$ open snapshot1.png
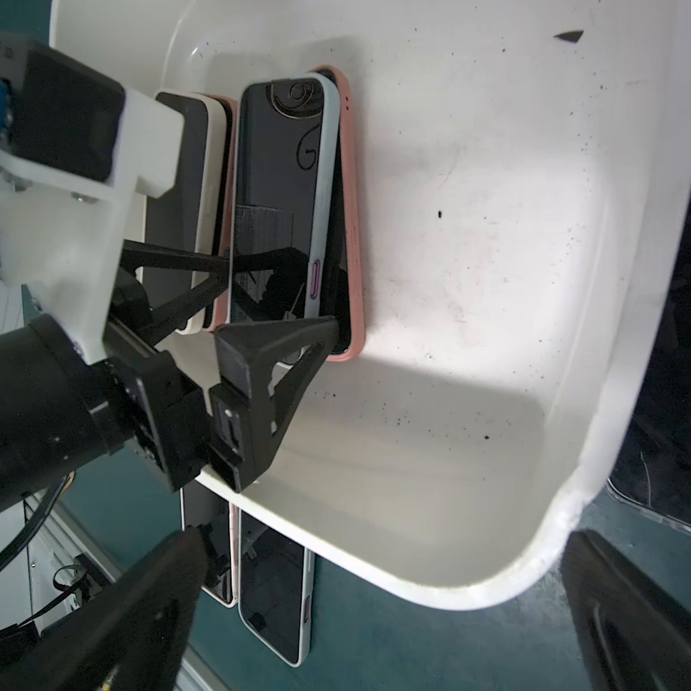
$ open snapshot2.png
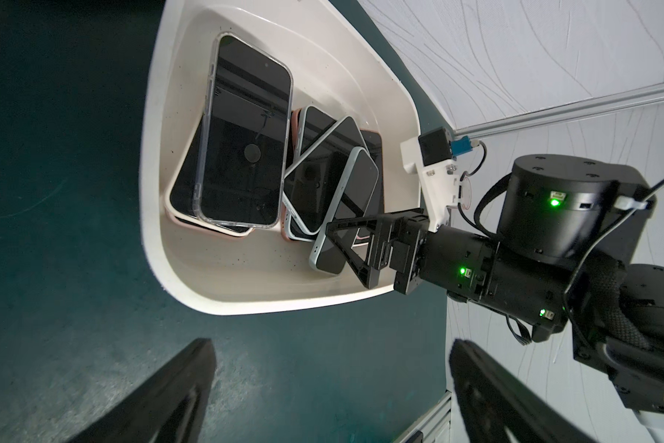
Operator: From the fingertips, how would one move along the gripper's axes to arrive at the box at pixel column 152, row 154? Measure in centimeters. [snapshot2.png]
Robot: 10.3 centimetres left, 5.3 centimetres up, 7.8 centimetres forward
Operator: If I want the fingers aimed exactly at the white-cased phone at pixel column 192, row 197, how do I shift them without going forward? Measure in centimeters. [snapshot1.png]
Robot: 12.1 centimetres left, 5.0 centimetres up
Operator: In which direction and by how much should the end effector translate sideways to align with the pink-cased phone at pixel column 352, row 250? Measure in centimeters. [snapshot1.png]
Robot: 1.2 centimetres left
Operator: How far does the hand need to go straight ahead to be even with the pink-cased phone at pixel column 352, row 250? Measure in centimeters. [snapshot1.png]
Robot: 14.9 centimetres
